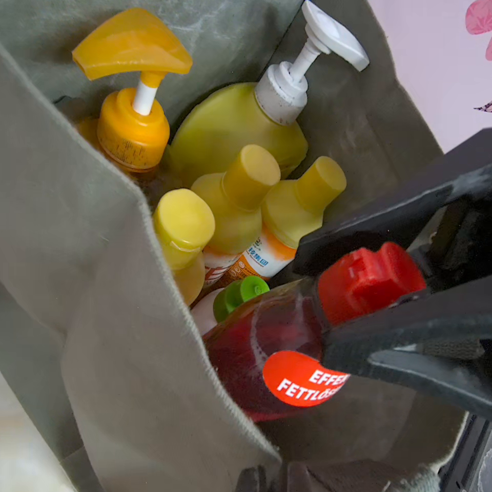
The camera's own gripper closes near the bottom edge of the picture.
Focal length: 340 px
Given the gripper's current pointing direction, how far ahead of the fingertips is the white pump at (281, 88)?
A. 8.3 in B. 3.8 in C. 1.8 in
A.
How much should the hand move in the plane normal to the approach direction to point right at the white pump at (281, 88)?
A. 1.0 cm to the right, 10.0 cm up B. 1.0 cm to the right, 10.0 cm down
A.
